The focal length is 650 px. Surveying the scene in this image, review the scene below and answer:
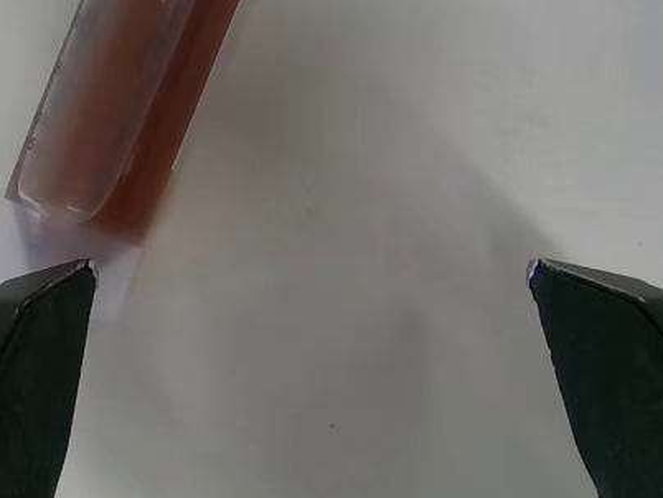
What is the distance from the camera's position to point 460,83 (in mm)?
129

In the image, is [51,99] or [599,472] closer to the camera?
[599,472]

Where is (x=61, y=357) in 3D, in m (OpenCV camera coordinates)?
(-0.036, 0.014, 0.083)

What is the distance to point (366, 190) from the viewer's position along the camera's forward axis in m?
0.129

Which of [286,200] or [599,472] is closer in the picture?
[599,472]

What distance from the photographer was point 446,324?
125 mm

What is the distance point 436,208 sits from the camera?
12.7cm

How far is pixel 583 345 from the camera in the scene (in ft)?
0.303

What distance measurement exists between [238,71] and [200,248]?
0.036 metres

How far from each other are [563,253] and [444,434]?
0.040 meters

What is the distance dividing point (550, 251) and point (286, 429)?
0.060 m

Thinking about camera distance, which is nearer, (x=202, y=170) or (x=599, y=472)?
(x=599, y=472)

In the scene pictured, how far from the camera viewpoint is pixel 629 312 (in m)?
0.082

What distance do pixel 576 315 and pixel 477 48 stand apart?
0.059 meters

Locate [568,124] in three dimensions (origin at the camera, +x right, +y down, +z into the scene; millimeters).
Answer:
(44, -23, 127)

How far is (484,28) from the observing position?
129 mm

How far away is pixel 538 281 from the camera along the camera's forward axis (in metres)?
0.104

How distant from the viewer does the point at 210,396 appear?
126 millimetres

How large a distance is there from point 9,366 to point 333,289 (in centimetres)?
7.1

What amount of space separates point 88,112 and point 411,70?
62 millimetres

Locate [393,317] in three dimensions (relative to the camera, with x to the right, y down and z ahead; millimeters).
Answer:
(12, 13, 126)
